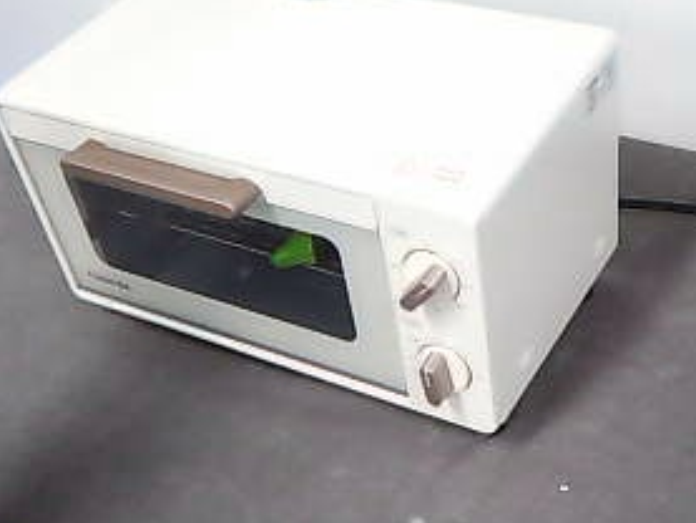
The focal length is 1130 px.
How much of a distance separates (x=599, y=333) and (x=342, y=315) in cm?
20.2

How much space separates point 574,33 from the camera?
0.72m

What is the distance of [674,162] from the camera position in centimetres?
93.3

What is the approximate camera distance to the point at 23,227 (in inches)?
39.06

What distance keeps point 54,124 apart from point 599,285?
0.40m

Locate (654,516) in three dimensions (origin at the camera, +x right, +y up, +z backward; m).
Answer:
(0.186, -0.155, -0.671)

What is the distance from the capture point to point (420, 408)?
723 mm

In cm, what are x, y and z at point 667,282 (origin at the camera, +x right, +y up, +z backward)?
(23.6, -1.6, -82.7)

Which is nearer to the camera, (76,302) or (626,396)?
(626,396)

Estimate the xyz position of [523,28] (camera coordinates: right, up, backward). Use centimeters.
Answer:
(11.2, 14.8, -73.0)

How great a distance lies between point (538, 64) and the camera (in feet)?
2.28

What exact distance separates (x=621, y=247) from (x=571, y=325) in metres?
0.10

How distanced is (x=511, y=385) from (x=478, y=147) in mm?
162

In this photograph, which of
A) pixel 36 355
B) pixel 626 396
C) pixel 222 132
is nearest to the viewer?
pixel 222 132

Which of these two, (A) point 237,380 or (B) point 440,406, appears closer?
(B) point 440,406

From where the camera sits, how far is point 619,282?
2.737 ft

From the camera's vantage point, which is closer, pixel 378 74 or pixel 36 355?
pixel 378 74

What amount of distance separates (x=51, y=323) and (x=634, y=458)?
45.6cm

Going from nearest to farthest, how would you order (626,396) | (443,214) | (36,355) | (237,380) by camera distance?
(443,214) → (626,396) → (237,380) → (36,355)

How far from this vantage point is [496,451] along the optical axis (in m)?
0.73

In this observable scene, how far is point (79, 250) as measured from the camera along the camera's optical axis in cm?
83.4

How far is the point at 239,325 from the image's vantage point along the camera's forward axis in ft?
2.59

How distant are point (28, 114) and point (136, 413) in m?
0.21
